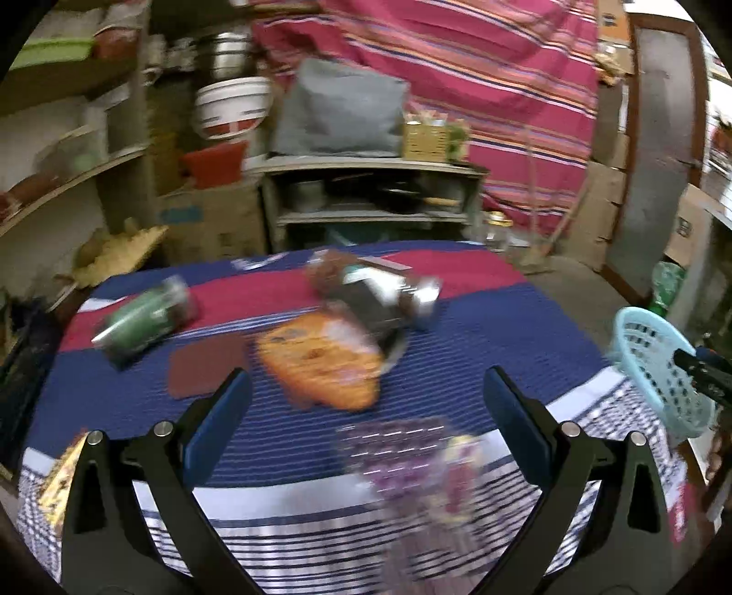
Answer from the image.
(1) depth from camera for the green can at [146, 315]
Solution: The depth is 9.4 in.
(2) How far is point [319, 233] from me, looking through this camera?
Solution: Looks like 41.9 in.
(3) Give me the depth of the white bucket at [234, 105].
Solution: The white bucket at [234, 105] sits about 30.3 in away.
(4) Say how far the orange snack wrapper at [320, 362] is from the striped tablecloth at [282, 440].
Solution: Around 2.8 in.
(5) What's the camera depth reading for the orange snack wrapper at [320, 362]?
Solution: That's 8.1 in.
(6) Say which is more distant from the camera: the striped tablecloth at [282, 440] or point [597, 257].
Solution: Point [597, 257] is more distant.
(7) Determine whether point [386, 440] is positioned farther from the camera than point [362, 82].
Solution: no
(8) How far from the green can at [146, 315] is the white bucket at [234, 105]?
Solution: 35.5 in or so.
